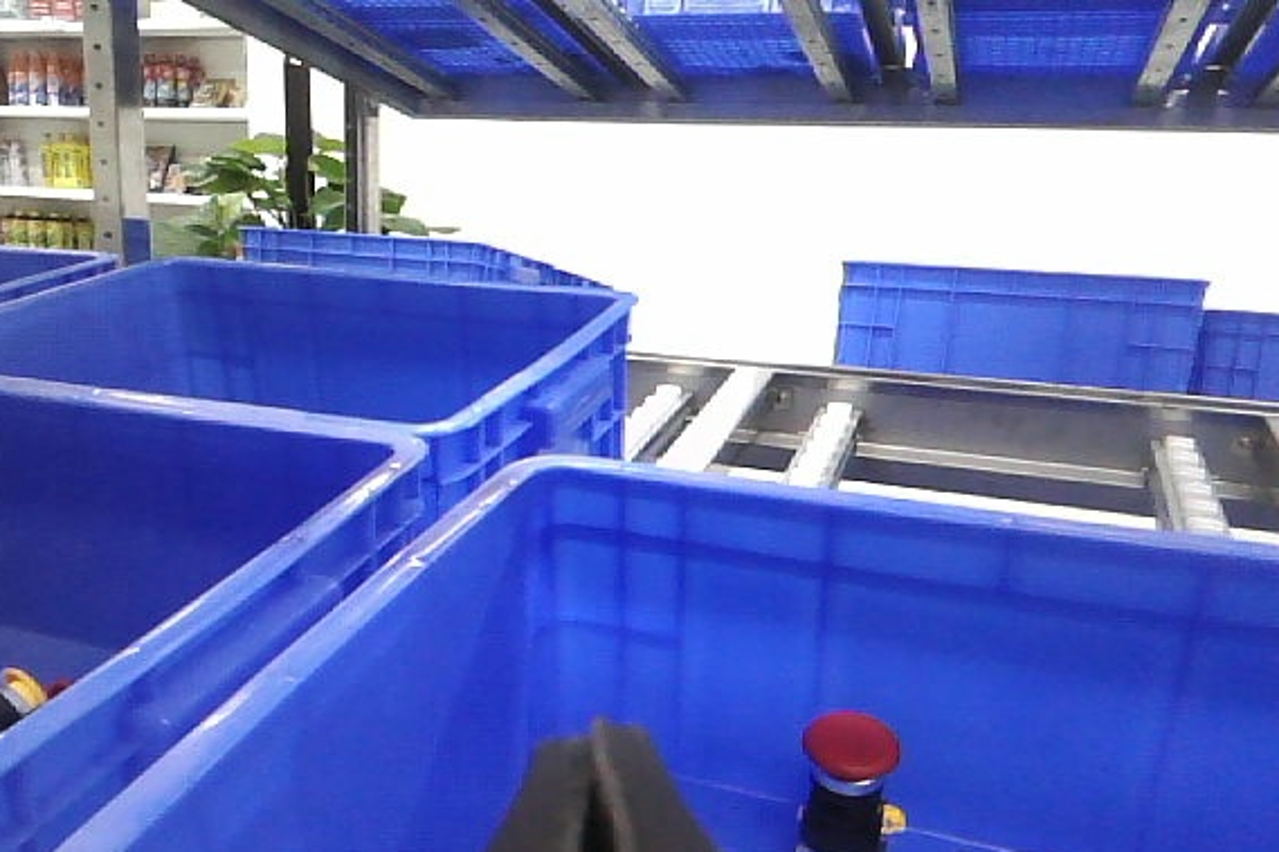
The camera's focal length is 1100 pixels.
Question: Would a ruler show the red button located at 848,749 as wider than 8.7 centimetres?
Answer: No

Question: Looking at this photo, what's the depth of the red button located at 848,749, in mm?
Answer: 420 millimetres.

